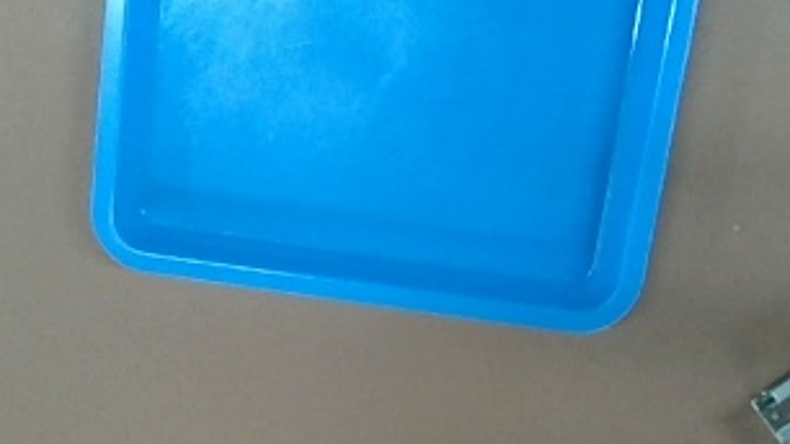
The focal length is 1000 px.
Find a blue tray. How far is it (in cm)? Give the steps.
Pixel: (365, 295)
Edges: (104, 33), (676, 113)
Size in the image = √((676 - 104)² + (113 - 33)²) = 578 px
True size ≈ 33.3 cm
Depth = focal length · true size / size in the image = 1000 · 33.3 / 578 = 57.6 cm
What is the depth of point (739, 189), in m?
0.61
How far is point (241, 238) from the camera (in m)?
0.63
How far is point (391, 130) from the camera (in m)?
0.61
